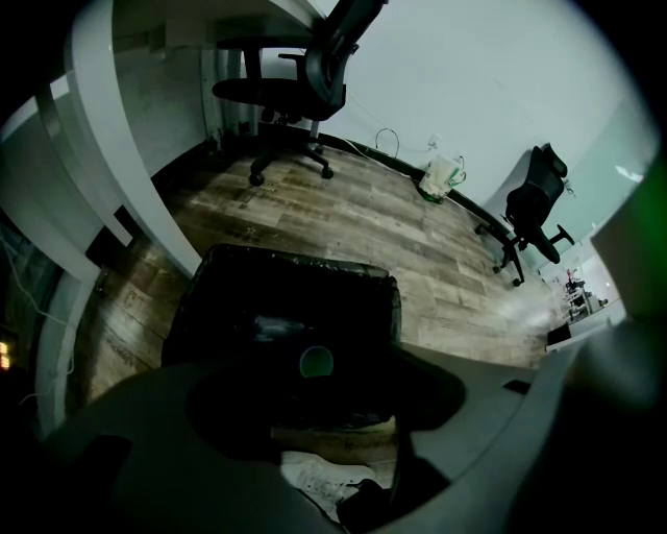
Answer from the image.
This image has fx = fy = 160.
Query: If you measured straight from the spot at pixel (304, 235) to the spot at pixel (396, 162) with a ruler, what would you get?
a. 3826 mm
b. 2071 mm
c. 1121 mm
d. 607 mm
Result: c
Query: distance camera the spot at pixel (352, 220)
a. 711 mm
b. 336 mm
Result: a
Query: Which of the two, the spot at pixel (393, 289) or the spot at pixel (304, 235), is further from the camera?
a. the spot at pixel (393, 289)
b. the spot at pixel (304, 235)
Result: b
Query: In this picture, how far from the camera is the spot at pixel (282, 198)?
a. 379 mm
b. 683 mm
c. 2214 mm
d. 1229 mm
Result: b
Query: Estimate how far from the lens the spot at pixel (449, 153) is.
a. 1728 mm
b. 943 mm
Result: b
